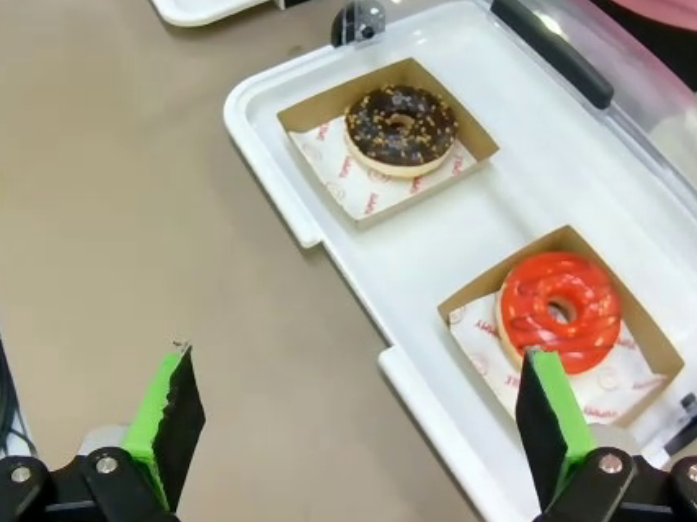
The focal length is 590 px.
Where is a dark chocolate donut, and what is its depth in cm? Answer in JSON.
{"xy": [399, 124], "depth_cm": 49.6}
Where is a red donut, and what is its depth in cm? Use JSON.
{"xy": [559, 309], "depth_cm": 41.7}
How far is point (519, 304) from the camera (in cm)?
39.8
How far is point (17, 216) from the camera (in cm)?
48.2
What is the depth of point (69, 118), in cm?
54.6
